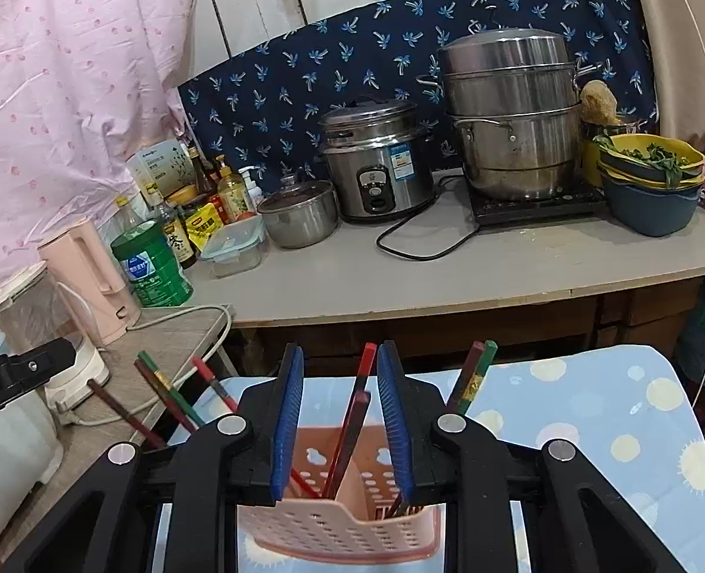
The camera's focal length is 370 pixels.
The real-world distance between the holder at (337, 524) and the spot at pixel (319, 30) is approximately 105.2 cm.
Comparing how far the holder at (337, 524) and the spot at pixel (319, 30) are from the camera, the nearer is the holder at (337, 524).
The distance separating the spot at pixel (109, 240) and the spot at pixel (388, 138) is roughly 73.5 cm.
In this image, the depth of the spot at pixel (489, 383) is roughly 41.6 cm.
The spot at pixel (388, 138) lies at roughly 72.5 cm from the camera.
The estimated depth of the spot at pixel (103, 3) from the camera is 59.8 cm.
A string stretched from the spot at pixel (489, 383) to the spot at pixel (514, 455) would measure 37.6 cm.
Looking through the camera, the spot at pixel (514, 455) is about 7.2 cm away.
